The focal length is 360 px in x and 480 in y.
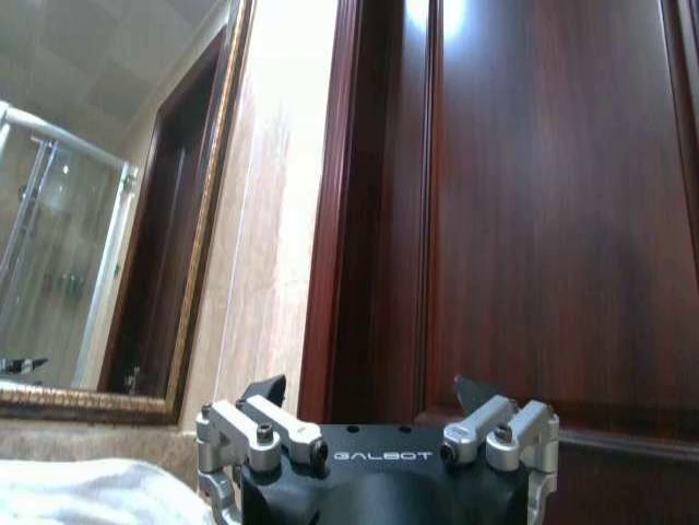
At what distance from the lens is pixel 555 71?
614 millimetres

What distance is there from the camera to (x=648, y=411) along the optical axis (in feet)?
1.390

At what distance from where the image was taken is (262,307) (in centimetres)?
85.2

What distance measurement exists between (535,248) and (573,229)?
56 millimetres

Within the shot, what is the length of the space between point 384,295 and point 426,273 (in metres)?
0.100

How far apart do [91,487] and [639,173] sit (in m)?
0.839

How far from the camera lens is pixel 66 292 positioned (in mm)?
1061

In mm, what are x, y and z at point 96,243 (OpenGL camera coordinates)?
(-708, 48, -984)

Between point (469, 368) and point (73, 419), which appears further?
point (73, 419)

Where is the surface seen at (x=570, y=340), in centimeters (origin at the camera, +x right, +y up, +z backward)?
(30.6, -7.8, -49.7)

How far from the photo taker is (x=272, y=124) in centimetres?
106.4

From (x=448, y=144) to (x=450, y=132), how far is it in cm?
2.1

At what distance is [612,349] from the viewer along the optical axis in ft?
1.517

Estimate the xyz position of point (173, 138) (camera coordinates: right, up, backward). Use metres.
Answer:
(-1.012, 0.543, -2.011)

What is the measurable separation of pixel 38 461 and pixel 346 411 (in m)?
0.569

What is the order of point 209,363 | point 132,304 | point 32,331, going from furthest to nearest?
1. point 132,304
2. point 32,331
3. point 209,363

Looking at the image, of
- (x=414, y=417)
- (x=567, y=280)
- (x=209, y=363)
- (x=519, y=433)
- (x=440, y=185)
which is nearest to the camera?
(x=519, y=433)

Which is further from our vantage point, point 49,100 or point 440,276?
point 49,100

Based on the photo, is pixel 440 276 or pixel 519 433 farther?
pixel 440 276

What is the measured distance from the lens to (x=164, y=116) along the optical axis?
1933mm

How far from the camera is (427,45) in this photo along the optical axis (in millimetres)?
847

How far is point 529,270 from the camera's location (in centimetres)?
56.1

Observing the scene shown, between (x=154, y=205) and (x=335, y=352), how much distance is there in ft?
5.558
